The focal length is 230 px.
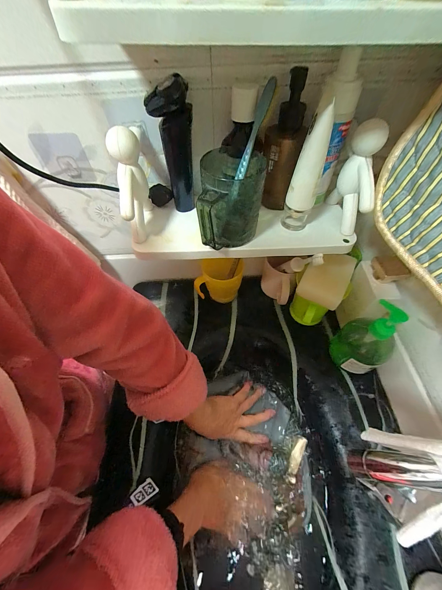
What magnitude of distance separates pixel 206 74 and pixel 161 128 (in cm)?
7.6

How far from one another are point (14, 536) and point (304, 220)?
1.413 feet

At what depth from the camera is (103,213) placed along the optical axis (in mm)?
425

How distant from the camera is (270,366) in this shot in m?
0.510

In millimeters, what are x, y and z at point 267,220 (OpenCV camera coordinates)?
(72, -116, 365)

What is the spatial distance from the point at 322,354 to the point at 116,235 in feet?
1.572

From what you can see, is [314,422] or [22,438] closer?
[22,438]

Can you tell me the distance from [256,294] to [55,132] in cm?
45.2

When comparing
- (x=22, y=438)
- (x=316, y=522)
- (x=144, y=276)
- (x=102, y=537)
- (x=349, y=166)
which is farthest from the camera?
(x=144, y=276)

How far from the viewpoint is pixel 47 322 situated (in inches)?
8.26

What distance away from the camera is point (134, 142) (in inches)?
10.78

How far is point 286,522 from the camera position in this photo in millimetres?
374

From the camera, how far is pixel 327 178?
33.8 centimetres

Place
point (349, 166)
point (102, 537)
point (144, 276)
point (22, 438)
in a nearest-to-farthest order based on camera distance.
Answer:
point (22, 438)
point (102, 537)
point (349, 166)
point (144, 276)

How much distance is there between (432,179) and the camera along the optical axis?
0.258 metres

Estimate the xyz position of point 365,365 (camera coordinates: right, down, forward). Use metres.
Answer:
(0.245, 0.120, 0.401)

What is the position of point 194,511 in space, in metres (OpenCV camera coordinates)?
(-0.038, 0.309, 0.332)

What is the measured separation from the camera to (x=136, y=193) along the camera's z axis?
30.5 centimetres

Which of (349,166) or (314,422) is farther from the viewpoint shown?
(314,422)

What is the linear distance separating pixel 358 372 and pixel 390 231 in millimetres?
263

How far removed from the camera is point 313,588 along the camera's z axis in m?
0.328

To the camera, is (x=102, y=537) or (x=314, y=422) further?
(x=314, y=422)

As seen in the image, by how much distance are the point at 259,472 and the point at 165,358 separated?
0.290 meters
